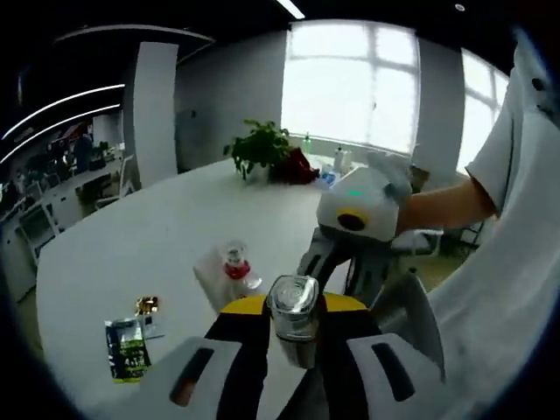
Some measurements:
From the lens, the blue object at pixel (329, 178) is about 1.031 metres away.
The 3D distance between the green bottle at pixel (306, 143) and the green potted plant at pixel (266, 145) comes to 0.807 metres.
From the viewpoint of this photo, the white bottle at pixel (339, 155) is 1.401 metres away.
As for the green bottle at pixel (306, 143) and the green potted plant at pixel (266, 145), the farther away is the green bottle.
